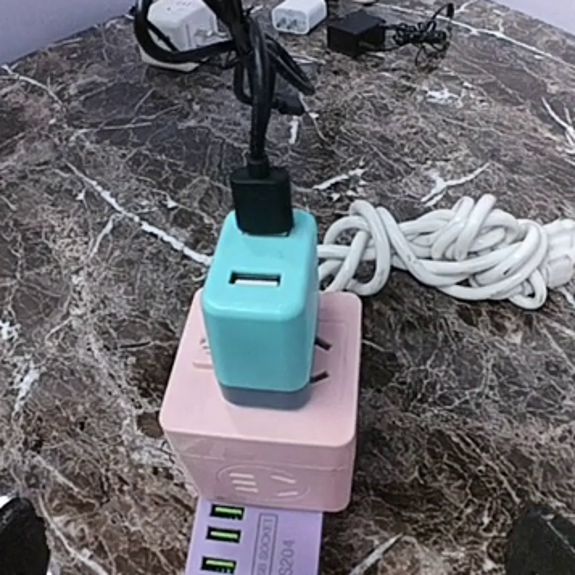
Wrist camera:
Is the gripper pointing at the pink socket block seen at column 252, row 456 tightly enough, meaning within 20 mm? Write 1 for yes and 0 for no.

0

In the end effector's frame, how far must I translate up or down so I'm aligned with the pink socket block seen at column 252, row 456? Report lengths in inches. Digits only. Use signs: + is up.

-1.4

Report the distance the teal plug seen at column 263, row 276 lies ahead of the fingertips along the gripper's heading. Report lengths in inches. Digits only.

2.3

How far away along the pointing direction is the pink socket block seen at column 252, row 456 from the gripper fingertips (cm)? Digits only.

5.8

